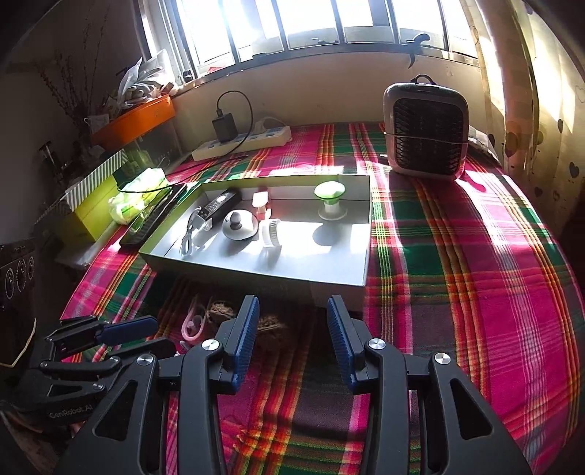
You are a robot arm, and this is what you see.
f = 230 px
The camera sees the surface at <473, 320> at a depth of 12.8 centimeters.
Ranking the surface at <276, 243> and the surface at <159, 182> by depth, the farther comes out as the surface at <159, 182>.
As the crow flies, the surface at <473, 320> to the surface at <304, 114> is 57.3 centimeters.
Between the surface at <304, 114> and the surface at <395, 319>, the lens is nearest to the surface at <395, 319>.
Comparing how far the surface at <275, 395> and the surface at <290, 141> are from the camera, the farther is the surface at <290, 141>.
